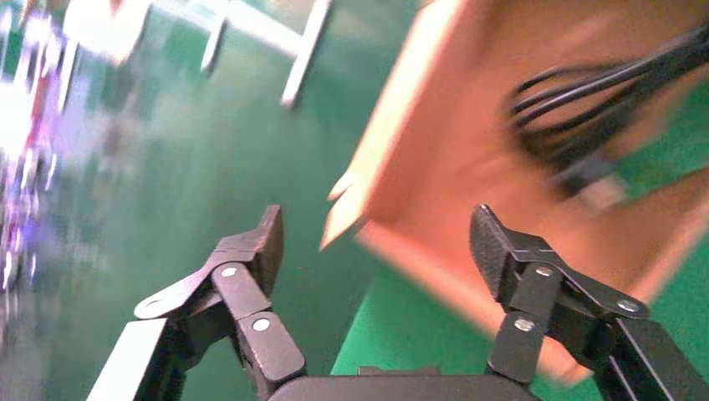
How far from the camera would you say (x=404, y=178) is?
311 mm

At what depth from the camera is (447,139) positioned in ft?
1.028

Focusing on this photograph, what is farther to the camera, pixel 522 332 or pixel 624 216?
pixel 624 216

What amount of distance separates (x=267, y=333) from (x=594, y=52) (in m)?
0.282

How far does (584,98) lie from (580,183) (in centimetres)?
5.9

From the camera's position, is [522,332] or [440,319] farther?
[440,319]

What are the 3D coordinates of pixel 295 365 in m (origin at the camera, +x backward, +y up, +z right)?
(-0.079, -0.035, -0.013)

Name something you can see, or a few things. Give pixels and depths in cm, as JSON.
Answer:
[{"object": "box", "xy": [436, 167], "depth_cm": 31.8}]

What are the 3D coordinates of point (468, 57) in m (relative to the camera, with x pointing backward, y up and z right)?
(-0.296, 0.121, 0.092)

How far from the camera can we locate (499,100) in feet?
0.947

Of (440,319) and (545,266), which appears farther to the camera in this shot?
(440,319)

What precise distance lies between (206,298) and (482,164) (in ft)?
0.800

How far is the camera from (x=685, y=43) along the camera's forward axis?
216 mm

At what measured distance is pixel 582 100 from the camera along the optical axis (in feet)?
0.824

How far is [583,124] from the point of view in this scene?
0.825ft

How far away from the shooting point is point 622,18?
240 millimetres

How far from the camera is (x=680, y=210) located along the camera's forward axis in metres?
0.215

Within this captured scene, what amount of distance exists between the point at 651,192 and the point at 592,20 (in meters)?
0.126
